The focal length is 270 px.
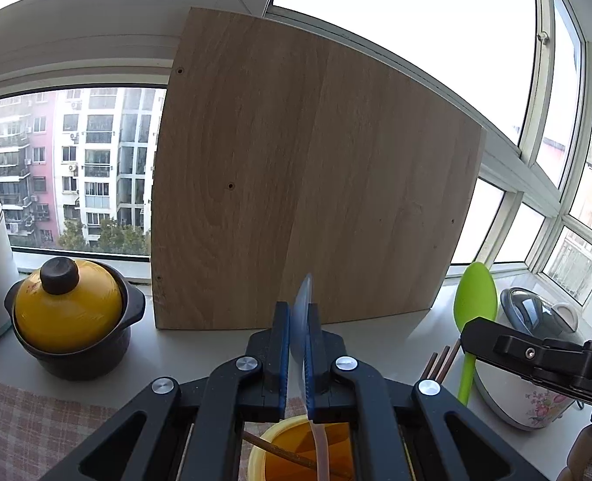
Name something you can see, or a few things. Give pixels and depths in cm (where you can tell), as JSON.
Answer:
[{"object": "yellow-lidded black pot", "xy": [71, 316], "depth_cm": 19.1}, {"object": "green spoon", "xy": [474, 299]}, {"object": "wooden board", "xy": [315, 177], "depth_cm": 32.6}, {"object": "floral rice cooker", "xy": [518, 400]}, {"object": "pale translucent spoon", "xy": [304, 303], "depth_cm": 11.8}]

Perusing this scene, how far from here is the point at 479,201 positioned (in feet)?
2.211

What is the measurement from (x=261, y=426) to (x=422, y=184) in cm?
40.8

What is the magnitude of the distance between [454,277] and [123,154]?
88.2cm

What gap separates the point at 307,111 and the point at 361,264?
9.43 inches

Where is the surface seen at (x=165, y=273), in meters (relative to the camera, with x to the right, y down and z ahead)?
(-0.160, 0.040, 0.302)

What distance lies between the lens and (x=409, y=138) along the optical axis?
35.3 centimetres

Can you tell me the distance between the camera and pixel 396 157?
1.171 feet

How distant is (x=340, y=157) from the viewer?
0.327m

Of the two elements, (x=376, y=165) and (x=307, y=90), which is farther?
(x=376, y=165)

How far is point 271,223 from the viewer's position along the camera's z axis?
1.076 ft

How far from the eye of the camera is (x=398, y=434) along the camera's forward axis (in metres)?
0.049

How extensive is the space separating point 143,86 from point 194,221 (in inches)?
8.67

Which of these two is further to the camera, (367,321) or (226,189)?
(367,321)

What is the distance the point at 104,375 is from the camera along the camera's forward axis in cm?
22.9

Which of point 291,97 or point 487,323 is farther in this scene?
point 291,97

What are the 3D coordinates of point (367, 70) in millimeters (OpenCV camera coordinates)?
(93, -221, 291)

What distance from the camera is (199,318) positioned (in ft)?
1.122
